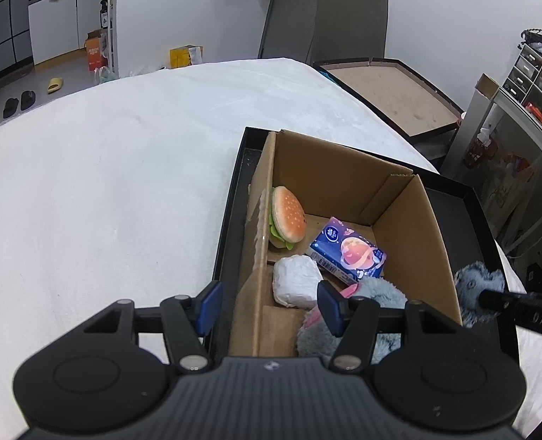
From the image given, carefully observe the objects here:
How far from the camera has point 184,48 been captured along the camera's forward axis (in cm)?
112.9

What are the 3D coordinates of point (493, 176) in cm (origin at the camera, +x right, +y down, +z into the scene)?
(66.2, -13.2, 56.2)

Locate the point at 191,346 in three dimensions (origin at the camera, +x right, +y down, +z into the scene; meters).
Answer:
(-0.023, 0.036, 0.065)

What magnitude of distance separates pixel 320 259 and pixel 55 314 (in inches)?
10.15

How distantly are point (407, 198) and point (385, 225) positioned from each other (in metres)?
0.043

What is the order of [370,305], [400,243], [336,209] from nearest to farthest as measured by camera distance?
[370,305] < [400,243] < [336,209]

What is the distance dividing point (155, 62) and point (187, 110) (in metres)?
1.107

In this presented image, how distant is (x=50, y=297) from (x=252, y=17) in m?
1.664

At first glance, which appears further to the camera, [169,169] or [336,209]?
[169,169]

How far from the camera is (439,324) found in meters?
0.074

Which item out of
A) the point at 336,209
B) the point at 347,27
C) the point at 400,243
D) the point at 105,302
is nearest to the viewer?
the point at 105,302

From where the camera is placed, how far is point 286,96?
18.63 inches

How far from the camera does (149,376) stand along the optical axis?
0.163ft

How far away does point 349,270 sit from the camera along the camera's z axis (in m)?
0.219

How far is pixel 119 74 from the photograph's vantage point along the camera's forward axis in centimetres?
106.3

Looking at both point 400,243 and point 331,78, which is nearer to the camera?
point 400,243

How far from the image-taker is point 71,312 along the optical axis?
6.92 inches

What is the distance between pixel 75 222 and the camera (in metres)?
0.232

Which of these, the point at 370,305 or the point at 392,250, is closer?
the point at 370,305

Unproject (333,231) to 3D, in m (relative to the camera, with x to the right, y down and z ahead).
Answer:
(0.059, 0.011, 0.243)

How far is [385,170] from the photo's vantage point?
0.756ft

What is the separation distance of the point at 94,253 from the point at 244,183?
18.4cm

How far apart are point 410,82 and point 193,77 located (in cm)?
68.1
